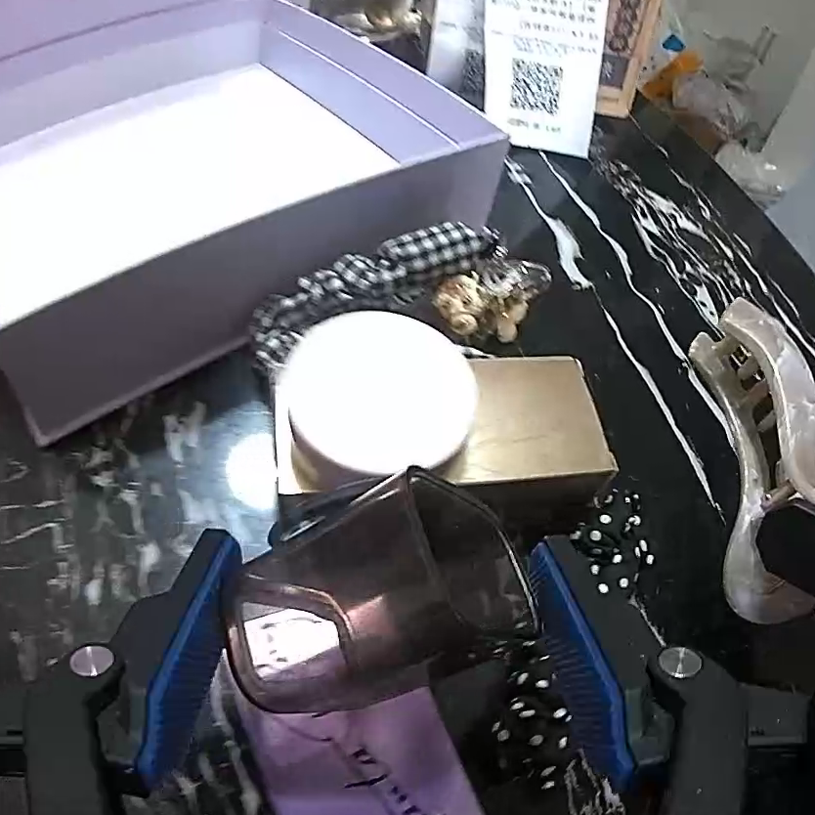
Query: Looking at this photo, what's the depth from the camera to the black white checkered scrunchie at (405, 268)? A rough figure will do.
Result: Judging by eye, the black white checkered scrunchie at (405, 268) is 209 millimetres from the camera.
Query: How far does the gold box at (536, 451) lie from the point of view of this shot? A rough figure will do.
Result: The gold box at (536, 451) appears at a camera distance of 170 millimetres.
